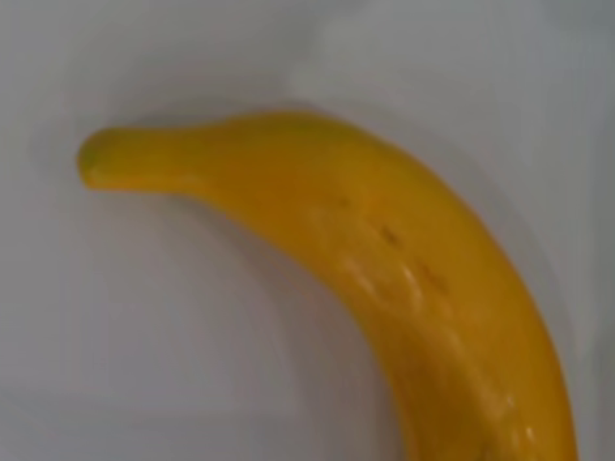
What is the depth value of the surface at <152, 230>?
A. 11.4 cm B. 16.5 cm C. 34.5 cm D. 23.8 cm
B.

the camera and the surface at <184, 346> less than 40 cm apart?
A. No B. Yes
B.

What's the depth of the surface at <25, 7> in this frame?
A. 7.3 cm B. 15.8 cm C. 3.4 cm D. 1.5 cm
B.

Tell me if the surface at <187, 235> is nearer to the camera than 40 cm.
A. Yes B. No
A.

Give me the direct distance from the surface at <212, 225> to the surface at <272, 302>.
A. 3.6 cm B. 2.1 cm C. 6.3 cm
B.

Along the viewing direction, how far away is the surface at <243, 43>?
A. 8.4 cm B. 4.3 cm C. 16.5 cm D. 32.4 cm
C.

